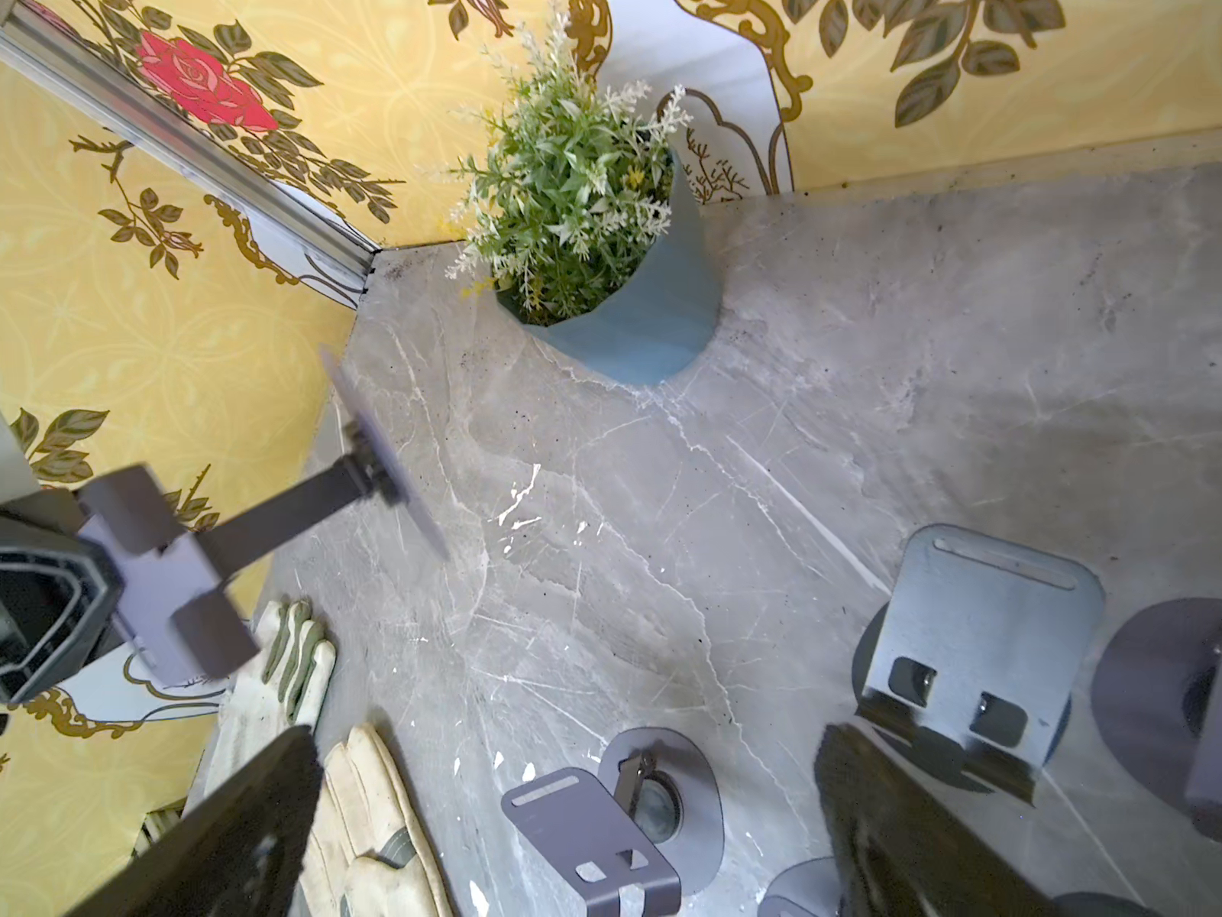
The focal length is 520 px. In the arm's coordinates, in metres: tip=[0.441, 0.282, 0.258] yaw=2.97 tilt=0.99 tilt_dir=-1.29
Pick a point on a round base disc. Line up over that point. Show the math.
Round base disc: pixel (692, 851)
Going straight down, the gripper lands at: (810, 712)
Gap right in the picture ≈ -0.076 m
Gap up in the picture ≈ -0.072 m
Picture right, in the arm's axes = (cos(yaw), sin(yaw)) = (cos(2.97), sin(2.97)) = (-0.985, 0.171)
Picture up, in the arm's axes = (-sin(yaw), cos(yaw)) = (-0.171, -0.985)
Move = gap right · picture right + gap up · picture up = -0.076 · (-0.985, 0.171) + (-0.072) · (-0.171, -0.985) = (0.087, 0.058) m
New position = tip + move = (0.441, 0.282) + (0.087, 0.058) = (0.528, 0.340) m
Length of the move = √(0.087² + 0.058²) = 0.105 m
Already lined up (within 0.02 m)? 0.105 ≥ 0.02, so no
